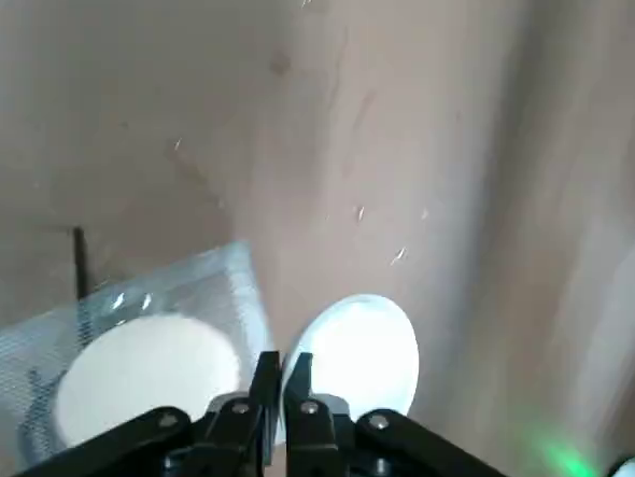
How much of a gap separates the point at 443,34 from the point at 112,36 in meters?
0.276

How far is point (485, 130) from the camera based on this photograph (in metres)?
0.436

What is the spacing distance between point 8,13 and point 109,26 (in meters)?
0.052

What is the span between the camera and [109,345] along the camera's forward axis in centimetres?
18.1

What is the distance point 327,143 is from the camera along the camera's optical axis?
0.352 meters

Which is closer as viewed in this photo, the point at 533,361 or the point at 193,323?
the point at 193,323

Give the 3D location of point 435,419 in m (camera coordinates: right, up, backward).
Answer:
(0.154, -0.236, -0.545)

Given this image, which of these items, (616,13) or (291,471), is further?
(616,13)

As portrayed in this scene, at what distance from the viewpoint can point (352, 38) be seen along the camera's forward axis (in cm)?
33.5

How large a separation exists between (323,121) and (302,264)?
4.93 inches

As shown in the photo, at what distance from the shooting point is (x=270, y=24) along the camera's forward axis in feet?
0.989

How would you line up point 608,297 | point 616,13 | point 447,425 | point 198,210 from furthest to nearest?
point 608,297
point 447,425
point 616,13
point 198,210

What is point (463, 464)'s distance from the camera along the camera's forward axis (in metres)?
0.086

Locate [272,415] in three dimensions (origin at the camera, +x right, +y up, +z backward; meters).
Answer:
(-0.014, -0.054, -0.128)

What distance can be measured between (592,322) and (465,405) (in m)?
0.279

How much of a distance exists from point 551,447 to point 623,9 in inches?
26.98

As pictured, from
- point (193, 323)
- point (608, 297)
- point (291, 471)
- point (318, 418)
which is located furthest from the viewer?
point (608, 297)

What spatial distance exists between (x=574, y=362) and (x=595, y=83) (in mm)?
438

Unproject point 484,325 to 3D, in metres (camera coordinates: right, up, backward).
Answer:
(0.214, -0.111, -0.536)

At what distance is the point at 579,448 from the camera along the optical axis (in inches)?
31.40

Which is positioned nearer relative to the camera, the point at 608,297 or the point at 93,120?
the point at 93,120

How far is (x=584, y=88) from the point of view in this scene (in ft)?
1.614

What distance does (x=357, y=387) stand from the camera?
0.167m
